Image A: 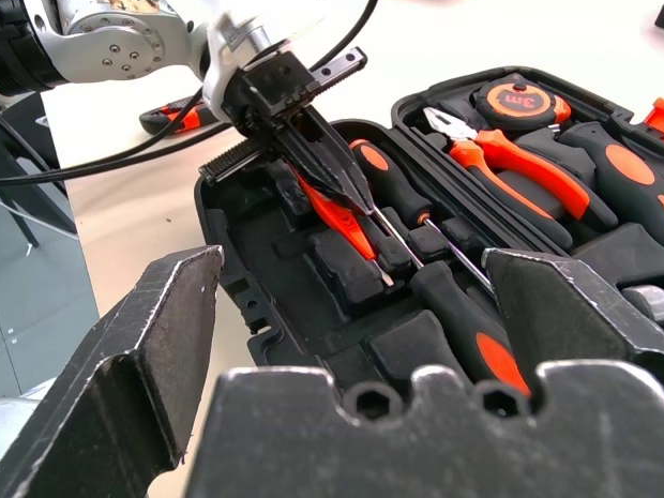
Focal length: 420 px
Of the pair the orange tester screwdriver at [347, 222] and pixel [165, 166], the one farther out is pixel [165, 166].
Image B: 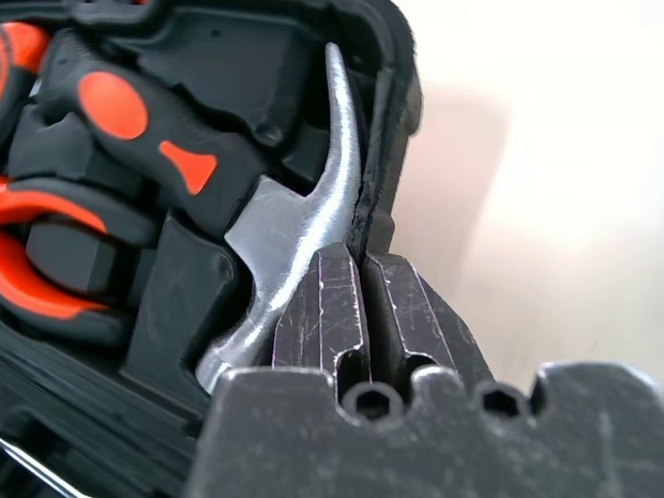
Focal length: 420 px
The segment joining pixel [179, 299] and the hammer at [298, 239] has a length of 4.1 centimetres.
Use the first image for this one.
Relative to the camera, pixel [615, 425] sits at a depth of 4.6 centimetres.
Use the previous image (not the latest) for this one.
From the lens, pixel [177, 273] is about 7.5 centimetres away.
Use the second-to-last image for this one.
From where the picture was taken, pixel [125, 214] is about 31.0 centimetres away.
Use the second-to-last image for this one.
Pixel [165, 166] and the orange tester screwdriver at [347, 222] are 18.4 centimetres apart.
